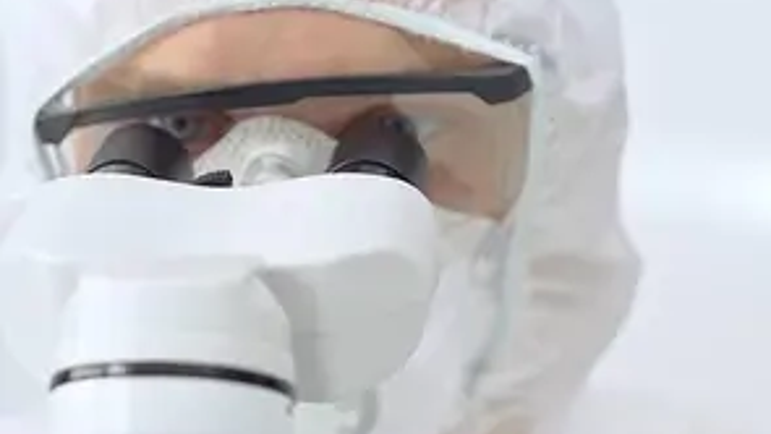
Looking at this picture, how long is the safety goggles? Reply in plain English.
=> Best guess, 15.9 centimetres.
Please tell me the depth of the microscope eyepiece near (145, 152) as seen from the camera. Reply in plain English.
=> Maybe 75.8 centimetres.
Give me the range from the camera to the safety goggles. Reply in plain English.
=> Close to 81.1 centimetres.
